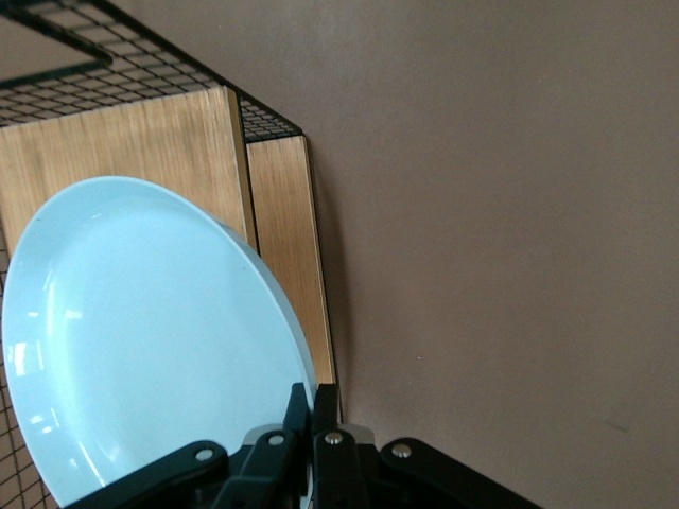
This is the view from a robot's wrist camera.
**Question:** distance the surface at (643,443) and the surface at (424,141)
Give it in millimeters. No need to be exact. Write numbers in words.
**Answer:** three hundred sixteen millimetres

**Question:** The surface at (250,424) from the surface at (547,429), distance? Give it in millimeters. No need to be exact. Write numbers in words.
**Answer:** two hundred ninety-eight millimetres

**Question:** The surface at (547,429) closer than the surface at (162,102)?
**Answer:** nope

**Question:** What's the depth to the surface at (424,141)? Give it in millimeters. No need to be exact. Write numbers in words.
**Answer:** three hundred forty-five millimetres

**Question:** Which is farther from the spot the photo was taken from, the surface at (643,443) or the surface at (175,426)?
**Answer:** the surface at (643,443)

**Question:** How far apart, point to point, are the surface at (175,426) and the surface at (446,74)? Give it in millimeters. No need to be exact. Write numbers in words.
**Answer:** three hundred sixteen millimetres

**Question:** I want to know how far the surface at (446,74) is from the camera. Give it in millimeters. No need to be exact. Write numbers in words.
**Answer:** three hundred thirty-five millimetres

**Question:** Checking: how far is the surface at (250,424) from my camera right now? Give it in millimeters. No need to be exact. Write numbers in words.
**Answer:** one hundred seventy-four millimetres

